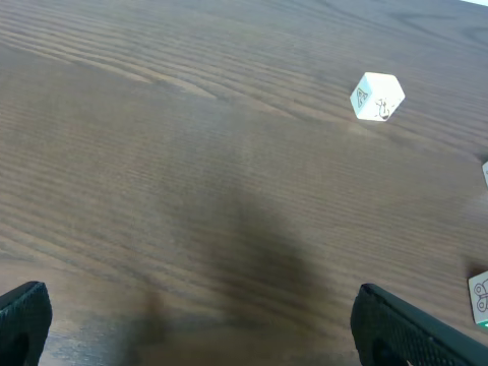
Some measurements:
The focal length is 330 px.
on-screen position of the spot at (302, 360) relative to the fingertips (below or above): Below
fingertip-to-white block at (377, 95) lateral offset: Right 0.156 metres
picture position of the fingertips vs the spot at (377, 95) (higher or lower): Lower
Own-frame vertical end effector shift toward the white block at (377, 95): Up
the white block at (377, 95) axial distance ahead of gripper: 0.220 metres
